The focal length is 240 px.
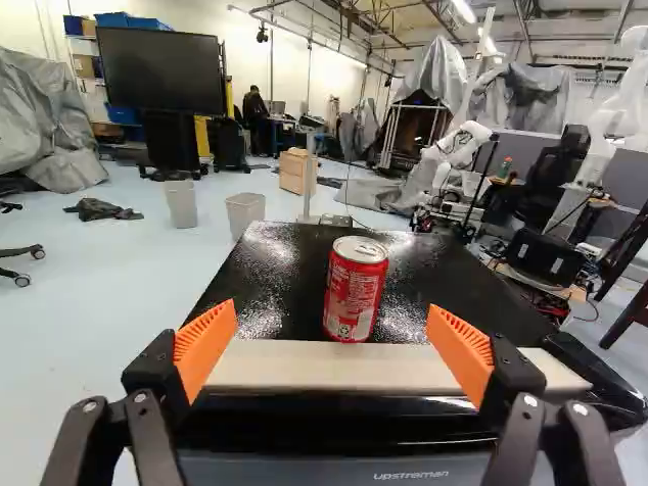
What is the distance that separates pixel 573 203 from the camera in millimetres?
1331

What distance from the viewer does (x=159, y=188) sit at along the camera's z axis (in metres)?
3.41

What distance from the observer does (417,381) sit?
223 mm

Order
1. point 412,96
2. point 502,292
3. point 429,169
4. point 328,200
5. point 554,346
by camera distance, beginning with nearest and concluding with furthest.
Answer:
point 554,346 → point 502,292 → point 429,169 → point 328,200 → point 412,96

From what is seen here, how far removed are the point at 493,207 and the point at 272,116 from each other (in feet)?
18.03

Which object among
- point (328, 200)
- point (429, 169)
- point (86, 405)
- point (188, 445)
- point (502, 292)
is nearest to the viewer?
point (86, 405)

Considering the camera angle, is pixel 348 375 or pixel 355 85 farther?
pixel 355 85

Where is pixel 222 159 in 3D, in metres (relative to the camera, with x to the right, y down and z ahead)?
(-1.865, -1.523, 4.637)

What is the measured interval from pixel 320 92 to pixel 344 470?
9045mm

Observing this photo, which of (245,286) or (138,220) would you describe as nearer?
(245,286)

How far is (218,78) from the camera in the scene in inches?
124.93

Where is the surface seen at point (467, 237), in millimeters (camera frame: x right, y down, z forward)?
(1287, -48, 2143)

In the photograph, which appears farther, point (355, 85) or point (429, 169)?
point (355, 85)

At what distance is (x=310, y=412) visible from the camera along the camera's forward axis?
0.21 meters

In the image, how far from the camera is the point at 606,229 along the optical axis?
6.941ft

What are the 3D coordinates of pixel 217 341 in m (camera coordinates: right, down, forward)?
(-0.067, 0.062, 0.154)

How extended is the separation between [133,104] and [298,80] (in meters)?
5.08

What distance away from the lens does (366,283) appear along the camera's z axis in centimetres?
22.1

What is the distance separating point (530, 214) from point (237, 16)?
691.0cm

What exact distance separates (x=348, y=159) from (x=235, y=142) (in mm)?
4174

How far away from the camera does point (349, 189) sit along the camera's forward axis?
4143 mm

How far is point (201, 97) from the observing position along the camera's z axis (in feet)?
10.74

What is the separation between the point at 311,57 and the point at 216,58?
200.72 inches
